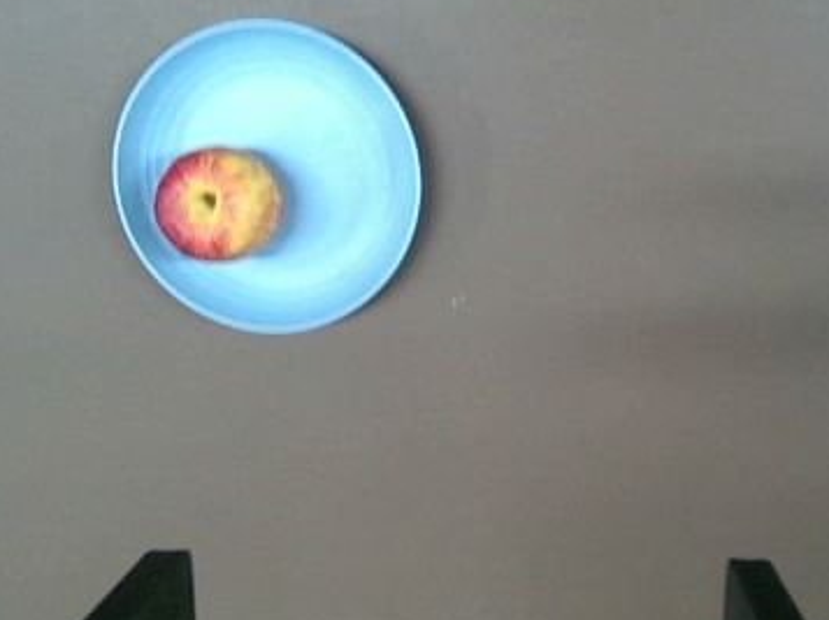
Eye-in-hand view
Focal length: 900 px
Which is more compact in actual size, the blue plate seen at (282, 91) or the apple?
The apple
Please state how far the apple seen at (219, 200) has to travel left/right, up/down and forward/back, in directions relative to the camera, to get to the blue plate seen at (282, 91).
Right 0.027 m, up 0.074 m, forward 0.042 m
